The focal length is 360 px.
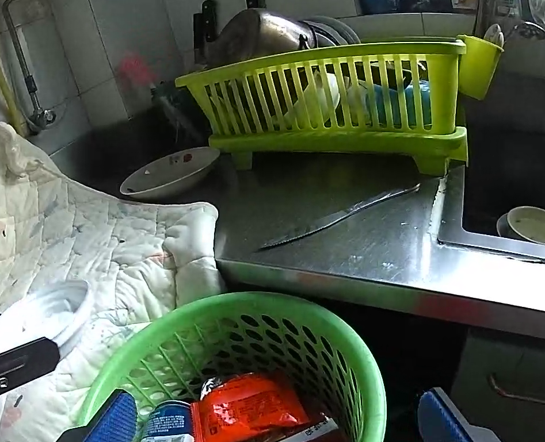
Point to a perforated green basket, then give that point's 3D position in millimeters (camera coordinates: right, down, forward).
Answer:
[334, 362], at (58, 130, 305)

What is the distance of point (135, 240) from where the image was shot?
16.86 inches

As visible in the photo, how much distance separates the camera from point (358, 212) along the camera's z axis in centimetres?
39.1

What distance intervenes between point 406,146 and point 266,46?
234 millimetres

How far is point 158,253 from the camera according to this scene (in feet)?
1.263

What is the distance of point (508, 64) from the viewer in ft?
1.699

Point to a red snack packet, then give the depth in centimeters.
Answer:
(247, 408), 30.1 centimeters

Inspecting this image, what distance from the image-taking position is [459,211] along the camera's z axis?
352 mm

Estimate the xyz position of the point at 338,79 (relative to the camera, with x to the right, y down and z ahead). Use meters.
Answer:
(0.082, -0.185, 0.423)

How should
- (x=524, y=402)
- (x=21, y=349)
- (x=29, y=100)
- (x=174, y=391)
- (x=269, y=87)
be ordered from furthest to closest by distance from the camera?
(x=29, y=100) → (x=269, y=87) → (x=174, y=391) → (x=524, y=402) → (x=21, y=349)

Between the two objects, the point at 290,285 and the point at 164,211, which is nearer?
the point at 290,285

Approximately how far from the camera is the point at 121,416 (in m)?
0.091

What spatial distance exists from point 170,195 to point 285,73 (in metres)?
0.253

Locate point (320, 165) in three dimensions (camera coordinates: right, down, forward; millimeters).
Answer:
(71, -86, 532)

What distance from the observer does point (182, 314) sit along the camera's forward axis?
1.158 feet

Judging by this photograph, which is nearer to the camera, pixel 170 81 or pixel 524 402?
pixel 524 402

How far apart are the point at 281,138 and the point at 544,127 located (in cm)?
51.5

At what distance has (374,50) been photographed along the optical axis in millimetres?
373

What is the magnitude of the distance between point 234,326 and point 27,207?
1.663ft
